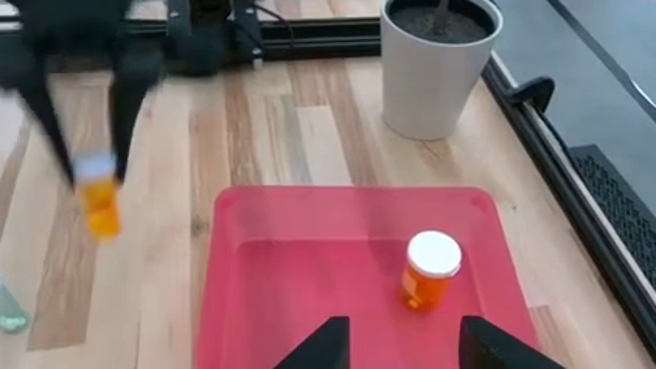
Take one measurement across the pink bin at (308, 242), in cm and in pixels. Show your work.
Real span ≈ 26.7 cm
Edge pixels: (206, 285), (516, 279)
Span in pixels = √((516 − 206)² + (285 − 279)²) = 310 px
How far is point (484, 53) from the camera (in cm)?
57.0
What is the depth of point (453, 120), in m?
0.662
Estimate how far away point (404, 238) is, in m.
0.538
